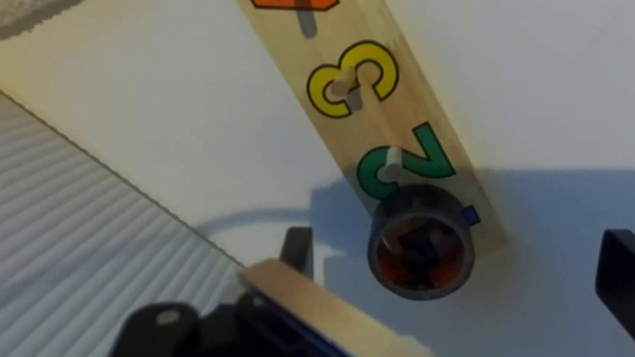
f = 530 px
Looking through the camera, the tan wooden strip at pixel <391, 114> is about 23.2 cm away.
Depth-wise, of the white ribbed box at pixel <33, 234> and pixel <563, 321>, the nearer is the white ribbed box at pixel <33, 234>.
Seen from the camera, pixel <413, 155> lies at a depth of 23.7 cm.
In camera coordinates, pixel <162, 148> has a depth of 27.2 cm.
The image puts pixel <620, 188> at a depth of 23.6 cm.
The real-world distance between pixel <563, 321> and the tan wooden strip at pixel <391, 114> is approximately 14.3 cm.
